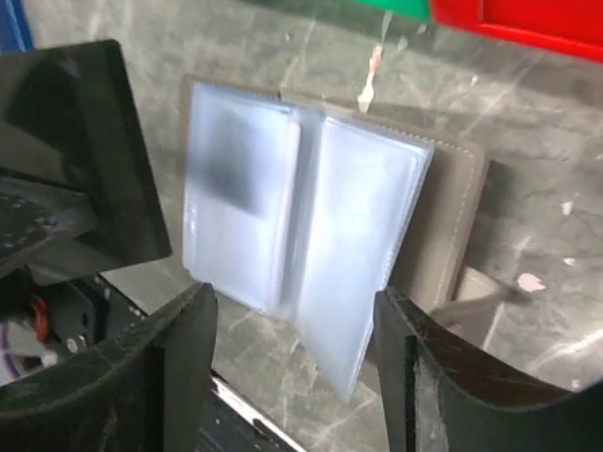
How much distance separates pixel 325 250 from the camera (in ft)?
0.70

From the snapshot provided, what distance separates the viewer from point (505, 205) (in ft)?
0.59

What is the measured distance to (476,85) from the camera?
0.18m

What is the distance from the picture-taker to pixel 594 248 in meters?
0.17

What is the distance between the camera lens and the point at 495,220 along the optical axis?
184 mm

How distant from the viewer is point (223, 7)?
242 millimetres

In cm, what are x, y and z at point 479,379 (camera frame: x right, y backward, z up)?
(2.7, -7.9, -2.3)

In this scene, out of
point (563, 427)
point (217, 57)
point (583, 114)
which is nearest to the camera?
point (563, 427)

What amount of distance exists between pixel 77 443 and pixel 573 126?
0.529 ft

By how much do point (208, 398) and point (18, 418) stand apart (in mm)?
270

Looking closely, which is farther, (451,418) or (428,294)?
(428,294)

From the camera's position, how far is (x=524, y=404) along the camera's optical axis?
0.07 meters

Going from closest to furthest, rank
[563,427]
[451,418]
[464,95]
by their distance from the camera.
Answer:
[563,427]
[451,418]
[464,95]

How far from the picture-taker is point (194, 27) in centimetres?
25.6

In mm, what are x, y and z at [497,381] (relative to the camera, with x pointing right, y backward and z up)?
(29, -78, -23)

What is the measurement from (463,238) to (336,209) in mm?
49

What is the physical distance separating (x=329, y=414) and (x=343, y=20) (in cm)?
17.5

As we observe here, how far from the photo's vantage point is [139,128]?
0.639 ft

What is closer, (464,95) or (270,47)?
(464,95)

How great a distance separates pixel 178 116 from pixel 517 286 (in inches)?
7.23

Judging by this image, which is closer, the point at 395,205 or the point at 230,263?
the point at 395,205

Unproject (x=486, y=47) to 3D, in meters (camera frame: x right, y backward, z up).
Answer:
(0.062, -0.175, 0.059)

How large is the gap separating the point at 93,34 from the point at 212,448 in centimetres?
25.0
